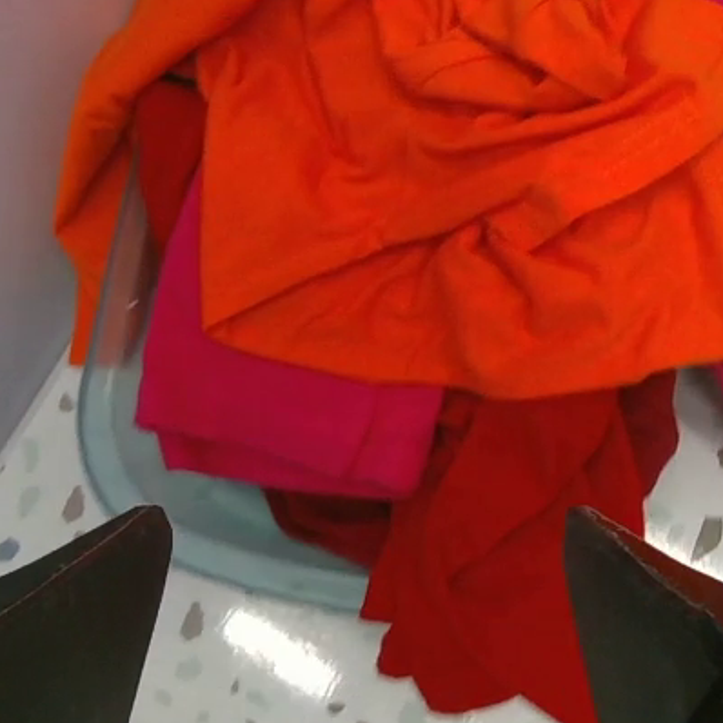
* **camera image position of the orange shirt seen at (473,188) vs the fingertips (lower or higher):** higher
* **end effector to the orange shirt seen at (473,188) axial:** 17.1 cm
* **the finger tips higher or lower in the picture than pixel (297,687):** higher
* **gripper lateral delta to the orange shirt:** 3.8 cm to the right
